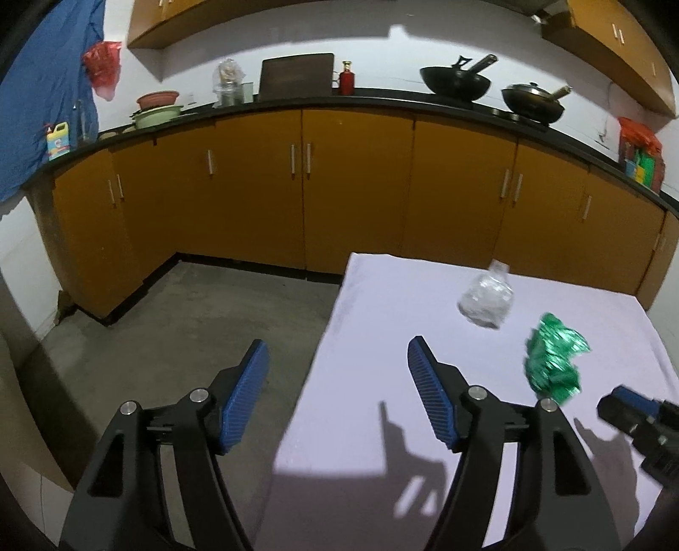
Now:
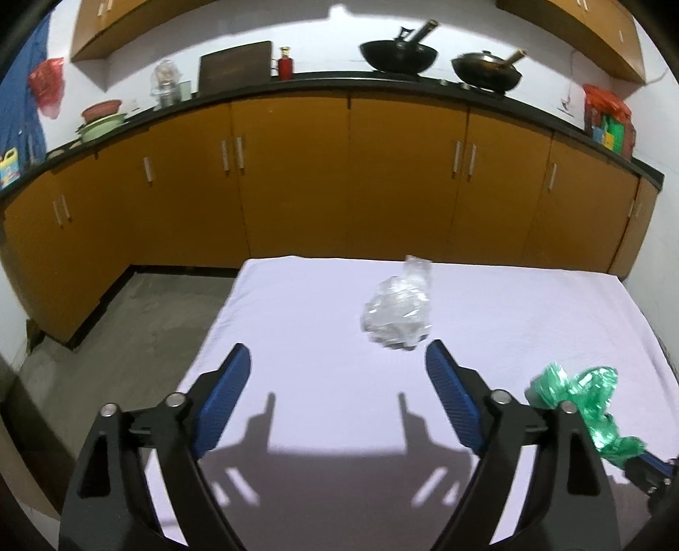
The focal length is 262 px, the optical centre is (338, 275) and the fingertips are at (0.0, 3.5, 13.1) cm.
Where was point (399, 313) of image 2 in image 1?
[495, 299]
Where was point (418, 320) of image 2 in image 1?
[508, 306]
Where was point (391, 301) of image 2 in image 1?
[488, 291]
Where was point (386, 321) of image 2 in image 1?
[483, 306]
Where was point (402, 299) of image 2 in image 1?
[497, 290]
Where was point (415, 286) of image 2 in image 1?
[503, 283]
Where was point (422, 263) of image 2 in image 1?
[504, 268]
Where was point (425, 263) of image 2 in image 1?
[505, 269]
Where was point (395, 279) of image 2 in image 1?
[485, 277]
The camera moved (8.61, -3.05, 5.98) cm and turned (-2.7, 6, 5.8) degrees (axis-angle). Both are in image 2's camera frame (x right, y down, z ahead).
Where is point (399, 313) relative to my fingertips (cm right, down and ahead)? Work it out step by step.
Same point in image 1: (495, 299)
Lens distortion: too large to triangulate
Estimated depth ≈ 19.5 cm
Right of the camera ≈ 4.7 cm
Down from the camera ≈ 2.9 cm
From the fingertips = (right, down, depth) − fingertips = (4.7, 2.9, 19.5) − (0.0, 3.5, 13.1) = (4.7, -0.6, 6.4) cm
Between the fingers? no
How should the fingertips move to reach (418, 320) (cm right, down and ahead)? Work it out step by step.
Same point in image 1: (508, 306)
Lens distortion: too large to triangulate
Estimated depth ≈ 19.1 cm
Right of the camera ≈ 6.1 cm
Down from the camera ≈ 3.4 cm
From the fingertips = (right, down, depth) − fingertips = (6.1, 3.4, 19.1) − (0.0, 3.5, 13.1) = (6.1, -0.1, 6.0) cm
Between the fingers? no
